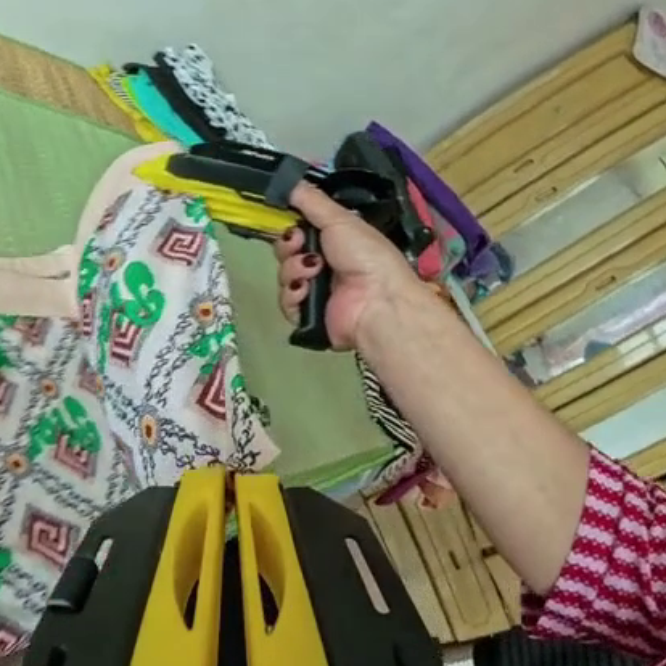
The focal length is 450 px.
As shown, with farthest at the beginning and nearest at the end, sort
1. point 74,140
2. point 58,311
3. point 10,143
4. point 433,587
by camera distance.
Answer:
point 433,587 → point 74,140 → point 10,143 → point 58,311

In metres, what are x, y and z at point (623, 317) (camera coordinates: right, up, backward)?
(1.193, 0.145, -1.734)

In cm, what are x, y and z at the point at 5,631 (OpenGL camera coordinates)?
(-23.9, -20.5, -21.6)

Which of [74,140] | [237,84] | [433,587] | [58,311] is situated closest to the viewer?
[58,311]

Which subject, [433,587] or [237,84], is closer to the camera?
[237,84]

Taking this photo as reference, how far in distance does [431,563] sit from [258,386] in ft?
4.951

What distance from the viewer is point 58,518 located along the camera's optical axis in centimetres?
32.0

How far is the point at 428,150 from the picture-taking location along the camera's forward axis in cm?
205.5

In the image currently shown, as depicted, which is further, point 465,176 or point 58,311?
point 465,176

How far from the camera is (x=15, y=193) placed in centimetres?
56.2

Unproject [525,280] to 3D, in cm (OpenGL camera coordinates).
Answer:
(81.0, 25.6, -190.3)

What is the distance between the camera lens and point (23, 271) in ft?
1.578

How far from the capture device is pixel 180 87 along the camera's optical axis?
3.429 ft

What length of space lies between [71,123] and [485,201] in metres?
1.652

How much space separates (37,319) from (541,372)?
188.0cm

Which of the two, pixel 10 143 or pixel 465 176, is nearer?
pixel 10 143

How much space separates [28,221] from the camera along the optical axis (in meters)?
0.551

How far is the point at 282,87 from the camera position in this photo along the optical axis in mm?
1403

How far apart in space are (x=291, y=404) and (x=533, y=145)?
1754 mm

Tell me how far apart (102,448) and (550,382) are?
184.7cm

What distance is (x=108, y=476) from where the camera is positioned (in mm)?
393

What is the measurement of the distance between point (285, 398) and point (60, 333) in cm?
42.9

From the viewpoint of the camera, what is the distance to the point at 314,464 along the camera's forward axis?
74.2 cm
